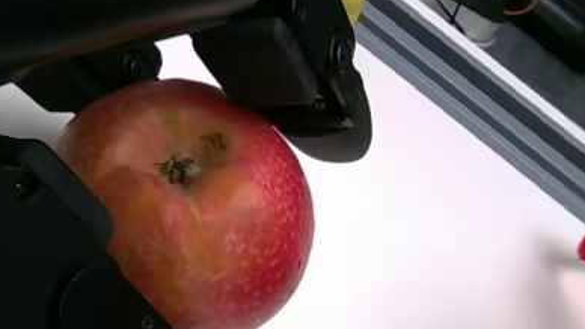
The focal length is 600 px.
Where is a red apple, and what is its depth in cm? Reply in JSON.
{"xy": [198, 199], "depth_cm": 12.6}
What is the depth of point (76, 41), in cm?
7.2
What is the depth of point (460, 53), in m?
0.416
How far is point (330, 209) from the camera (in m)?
0.250
